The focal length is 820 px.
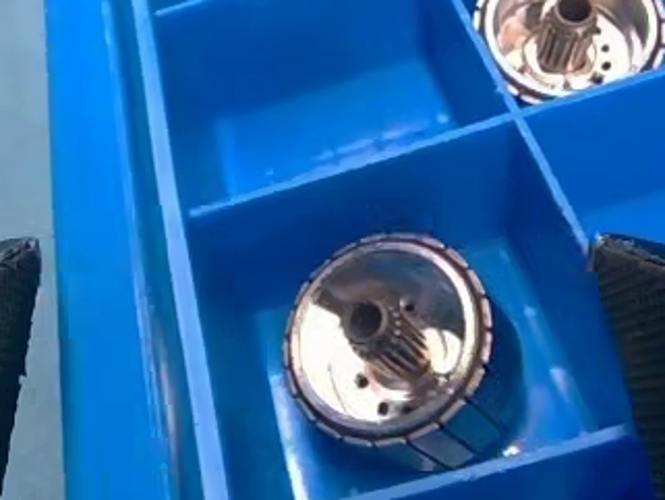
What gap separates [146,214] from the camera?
119mm

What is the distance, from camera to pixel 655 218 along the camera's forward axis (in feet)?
0.532

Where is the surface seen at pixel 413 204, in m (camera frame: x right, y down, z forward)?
(0.013, -0.008, 0.143)

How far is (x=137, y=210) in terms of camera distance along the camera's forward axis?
11.6 centimetres

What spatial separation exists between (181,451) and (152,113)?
0.059 m

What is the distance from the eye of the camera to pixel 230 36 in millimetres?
164

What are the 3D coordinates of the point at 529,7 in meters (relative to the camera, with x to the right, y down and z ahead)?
(0.037, -0.047, 0.160)

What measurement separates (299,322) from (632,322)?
5.8cm

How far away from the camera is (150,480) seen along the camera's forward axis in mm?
97

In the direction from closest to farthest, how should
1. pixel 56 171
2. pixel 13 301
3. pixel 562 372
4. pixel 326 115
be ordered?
pixel 13 301 → pixel 56 171 → pixel 562 372 → pixel 326 115

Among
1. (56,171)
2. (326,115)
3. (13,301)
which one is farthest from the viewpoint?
(326,115)

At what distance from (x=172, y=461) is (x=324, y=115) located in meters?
0.099

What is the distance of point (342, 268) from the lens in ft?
0.469

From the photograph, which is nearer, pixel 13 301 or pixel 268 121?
pixel 13 301

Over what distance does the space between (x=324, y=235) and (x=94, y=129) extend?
0.145 ft

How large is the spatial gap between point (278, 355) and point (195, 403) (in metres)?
0.046

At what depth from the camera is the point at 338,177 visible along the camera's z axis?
0.432 feet

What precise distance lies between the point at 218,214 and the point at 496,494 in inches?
2.22

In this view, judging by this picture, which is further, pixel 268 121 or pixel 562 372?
pixel 268 121

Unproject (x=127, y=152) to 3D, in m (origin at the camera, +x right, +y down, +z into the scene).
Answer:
(-0.031, -0.014, 0.121)

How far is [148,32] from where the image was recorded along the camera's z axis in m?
0.147

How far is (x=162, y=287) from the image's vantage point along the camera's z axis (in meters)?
0.116
